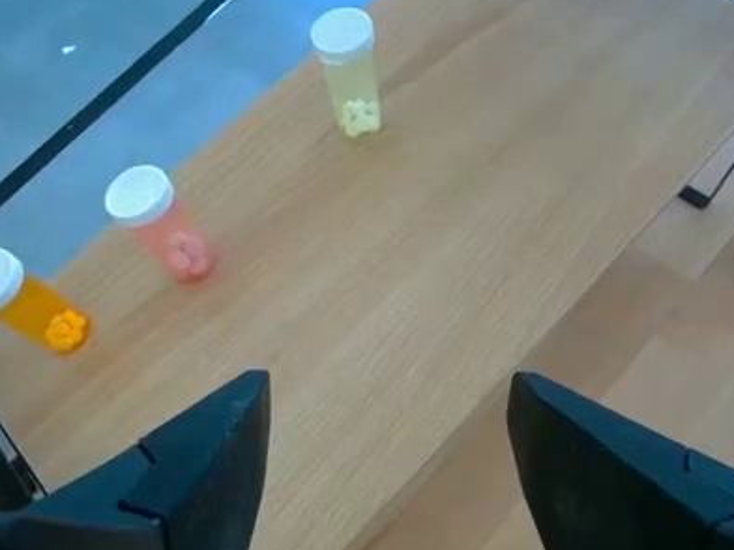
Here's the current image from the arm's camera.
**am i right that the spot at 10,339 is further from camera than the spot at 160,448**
Yep.

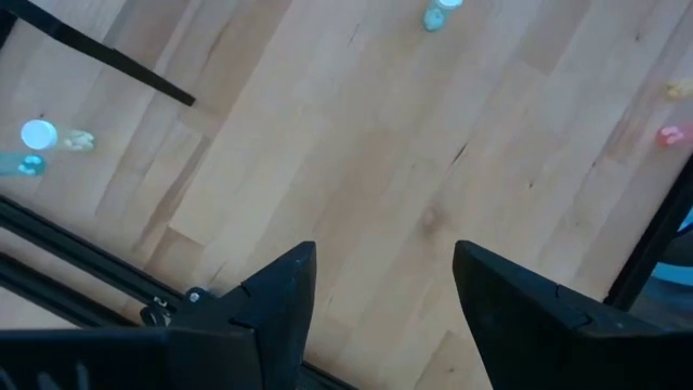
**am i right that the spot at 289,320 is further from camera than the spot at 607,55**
Nope.

